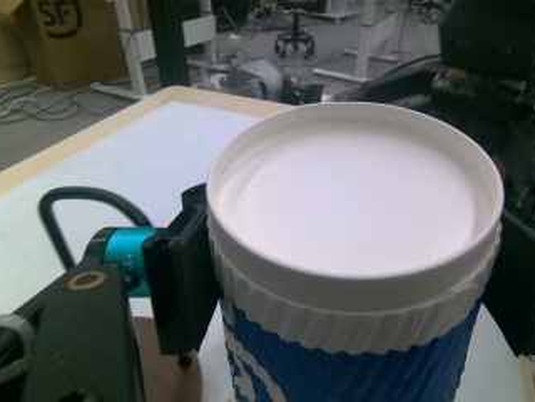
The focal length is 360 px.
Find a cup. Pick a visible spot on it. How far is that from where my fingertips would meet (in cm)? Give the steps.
Where the fingertips would meet: pixel (342, 224), depth ≈ 11.4 cm
Cup: pixel (356, 190), depth ≈ 8.0 cm
Forward = object depth − fingertip depth = 8.0 − 11.4 = -3.4 cm
Right of the fingertips ≈ 0.0 cm
Down from the fingertips ≈ -1.0 cm
Straight-line distance = √(forward² + right² + down²) = √((-3.4)² + 0.0² + (-1.0)²) = 3.5 cm
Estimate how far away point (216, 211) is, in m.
0.072
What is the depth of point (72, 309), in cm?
6.0
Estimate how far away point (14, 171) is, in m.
0.411
